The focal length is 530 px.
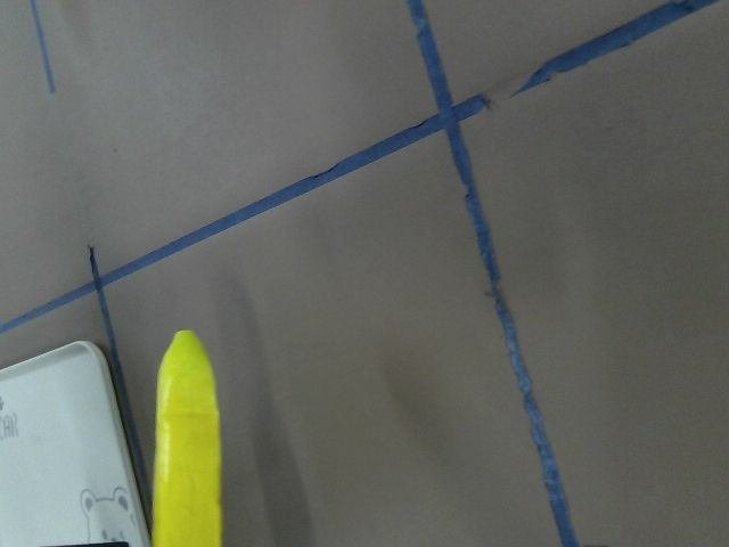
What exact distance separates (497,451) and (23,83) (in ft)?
2.015

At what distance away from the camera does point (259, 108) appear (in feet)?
1.316

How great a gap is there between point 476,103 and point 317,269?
6.29 inches

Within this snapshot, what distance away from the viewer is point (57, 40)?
21.11 inches

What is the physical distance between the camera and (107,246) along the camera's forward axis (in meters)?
0.522

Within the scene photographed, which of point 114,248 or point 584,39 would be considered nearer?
point 584,39

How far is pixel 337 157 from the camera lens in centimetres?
36.8

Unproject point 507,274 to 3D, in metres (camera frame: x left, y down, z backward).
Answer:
(-0.084, 0.001, -0.312)

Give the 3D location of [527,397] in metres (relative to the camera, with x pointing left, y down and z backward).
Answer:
(-0.096, 0.075, -0.313)

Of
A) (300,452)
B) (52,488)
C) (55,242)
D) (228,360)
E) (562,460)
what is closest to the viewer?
(562,460)

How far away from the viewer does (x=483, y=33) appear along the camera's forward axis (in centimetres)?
30.6

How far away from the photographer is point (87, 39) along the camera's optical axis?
50.9cm

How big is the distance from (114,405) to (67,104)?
31.0cm

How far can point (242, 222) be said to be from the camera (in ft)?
1.383

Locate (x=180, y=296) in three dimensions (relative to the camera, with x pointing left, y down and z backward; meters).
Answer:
(0.165, 0.022, -0.470)

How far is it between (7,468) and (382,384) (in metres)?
0.599

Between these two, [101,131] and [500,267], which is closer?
[500,267]

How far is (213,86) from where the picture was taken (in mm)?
424

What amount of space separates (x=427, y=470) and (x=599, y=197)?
0.674 feet

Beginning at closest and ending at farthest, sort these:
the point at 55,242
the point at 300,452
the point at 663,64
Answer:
the point at 663,64
the point at 300,452
the point at 55,242

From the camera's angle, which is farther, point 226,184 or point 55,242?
point 55,242

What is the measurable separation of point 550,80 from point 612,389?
173 mm

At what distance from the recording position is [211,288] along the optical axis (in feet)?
1.470
